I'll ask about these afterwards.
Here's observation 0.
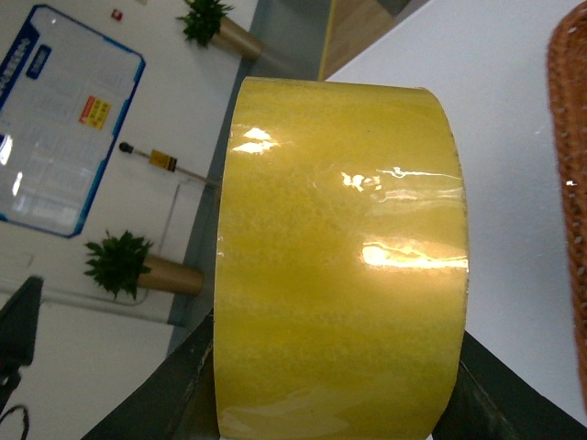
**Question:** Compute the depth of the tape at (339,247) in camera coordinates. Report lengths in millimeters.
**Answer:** It's about 69 millimetres away.

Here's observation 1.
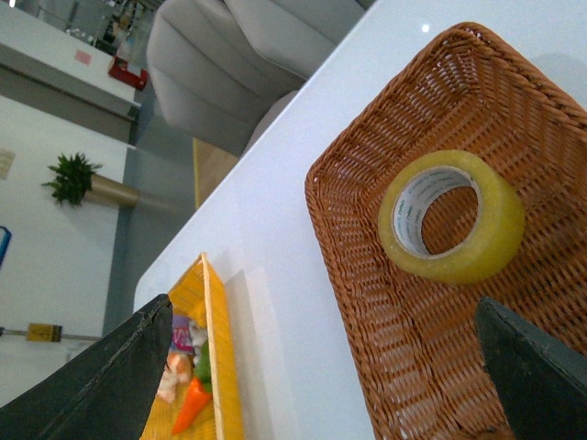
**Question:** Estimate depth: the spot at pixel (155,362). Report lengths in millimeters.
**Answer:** Looks like 88 millimetres.

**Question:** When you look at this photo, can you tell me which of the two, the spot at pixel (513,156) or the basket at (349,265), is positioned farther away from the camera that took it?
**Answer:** The basket at (349,265) is the farther one.

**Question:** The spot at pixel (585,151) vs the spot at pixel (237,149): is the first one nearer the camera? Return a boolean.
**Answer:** True

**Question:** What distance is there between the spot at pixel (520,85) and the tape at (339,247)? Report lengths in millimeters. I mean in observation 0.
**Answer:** They're about 442 millimetres apart.

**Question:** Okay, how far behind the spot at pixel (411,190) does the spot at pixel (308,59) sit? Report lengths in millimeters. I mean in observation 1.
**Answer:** That's about 536 millimetres.

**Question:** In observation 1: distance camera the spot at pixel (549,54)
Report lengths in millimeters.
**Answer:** Somewhere near 334 millimetres.

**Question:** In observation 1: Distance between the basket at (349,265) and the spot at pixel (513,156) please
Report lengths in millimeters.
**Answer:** About 186 millimetres apart.

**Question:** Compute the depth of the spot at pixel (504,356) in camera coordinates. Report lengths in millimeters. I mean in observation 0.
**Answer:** It's about 324 millimetres away.

